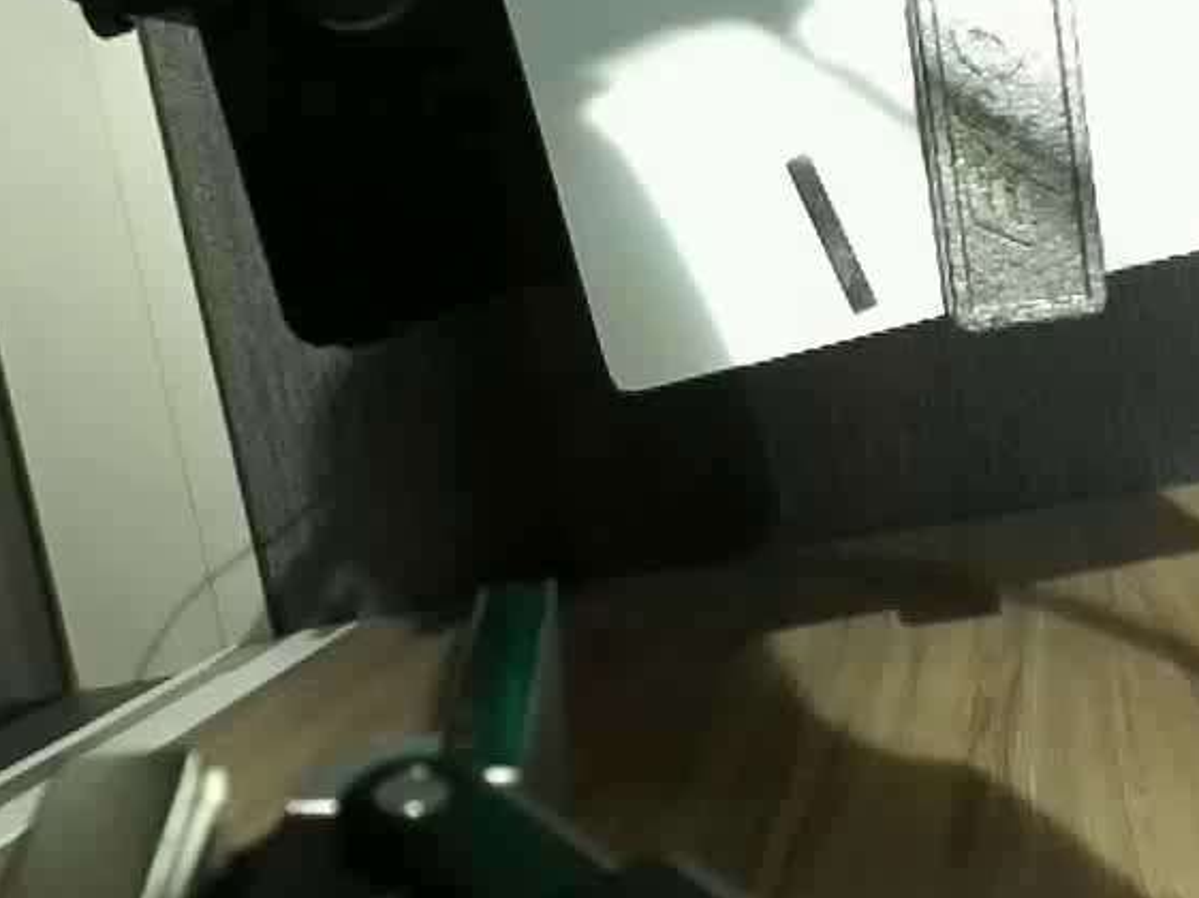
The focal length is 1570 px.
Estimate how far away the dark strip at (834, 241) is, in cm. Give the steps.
Physical span ~ 5.8 cm
Edges: (797, 159), (866, 309)
Apparent span = sqrt((866 - 797)**2 + (309 - 159)**2) = 165 px
Depth = focal length * physical span / apparent span = 1570 * 5.8 / 165 = 55.2 cm
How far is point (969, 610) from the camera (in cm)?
101.9
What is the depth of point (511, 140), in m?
0.608
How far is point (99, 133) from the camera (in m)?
1.527
